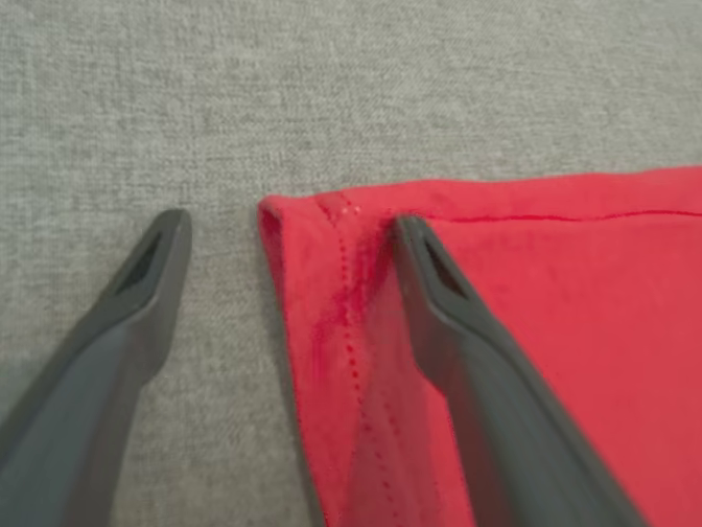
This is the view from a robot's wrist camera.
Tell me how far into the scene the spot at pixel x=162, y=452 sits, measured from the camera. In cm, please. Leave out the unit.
8
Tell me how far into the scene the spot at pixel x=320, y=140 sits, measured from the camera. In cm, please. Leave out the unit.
11
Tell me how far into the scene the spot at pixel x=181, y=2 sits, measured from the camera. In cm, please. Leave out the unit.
10
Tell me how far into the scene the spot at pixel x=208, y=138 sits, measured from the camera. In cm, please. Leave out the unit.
10
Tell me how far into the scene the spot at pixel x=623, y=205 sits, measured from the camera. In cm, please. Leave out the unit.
14
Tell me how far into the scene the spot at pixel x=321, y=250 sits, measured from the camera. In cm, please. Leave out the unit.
10
